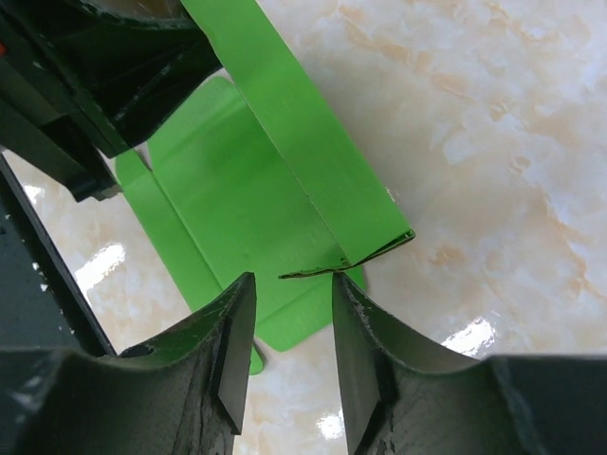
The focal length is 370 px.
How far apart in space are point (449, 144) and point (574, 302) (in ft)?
0.319

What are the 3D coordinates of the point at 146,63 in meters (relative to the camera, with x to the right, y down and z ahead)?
(-0.061, -0.065, 0.144)

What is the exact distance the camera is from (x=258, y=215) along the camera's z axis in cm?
21.8

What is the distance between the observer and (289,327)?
0.698ft

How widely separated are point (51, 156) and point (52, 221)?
167mm

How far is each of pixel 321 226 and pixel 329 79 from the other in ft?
0.270

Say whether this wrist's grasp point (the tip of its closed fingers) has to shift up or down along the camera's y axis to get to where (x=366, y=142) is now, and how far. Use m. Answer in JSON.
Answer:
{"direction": "up", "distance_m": 0.068}

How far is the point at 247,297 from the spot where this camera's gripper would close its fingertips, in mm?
31

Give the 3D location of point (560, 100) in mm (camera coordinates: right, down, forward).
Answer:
(123, -63, 177)

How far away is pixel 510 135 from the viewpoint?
18.3 centimetres

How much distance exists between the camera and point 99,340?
0.254 metres

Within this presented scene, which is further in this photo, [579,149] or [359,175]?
[579,149]

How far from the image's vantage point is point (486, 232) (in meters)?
0.186

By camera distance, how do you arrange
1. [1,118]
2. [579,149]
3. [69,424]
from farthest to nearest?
1. [579,149]
2. [1,118]
3. [69,424]

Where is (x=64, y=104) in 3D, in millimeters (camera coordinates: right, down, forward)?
(-72, -38, 111)

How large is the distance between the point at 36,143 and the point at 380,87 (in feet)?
0.522

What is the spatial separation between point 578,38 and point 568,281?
0.116 metres

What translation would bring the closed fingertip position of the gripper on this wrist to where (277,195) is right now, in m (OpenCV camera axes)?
(-0.011, -0.040, 0.066)

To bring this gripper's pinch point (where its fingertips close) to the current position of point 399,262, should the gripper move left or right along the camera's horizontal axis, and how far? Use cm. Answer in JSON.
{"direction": "right", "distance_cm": 5.5}

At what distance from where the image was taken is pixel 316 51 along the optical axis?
0.209m

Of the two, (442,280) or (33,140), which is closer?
(33,140)

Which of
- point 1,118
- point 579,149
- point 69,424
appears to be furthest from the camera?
point 579,149

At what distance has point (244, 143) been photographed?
0.221 m

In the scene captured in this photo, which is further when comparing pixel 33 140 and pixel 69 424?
pixel 33 140

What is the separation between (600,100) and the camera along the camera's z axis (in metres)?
0.172

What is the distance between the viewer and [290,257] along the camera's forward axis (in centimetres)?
21.3

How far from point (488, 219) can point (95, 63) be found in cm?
18.4
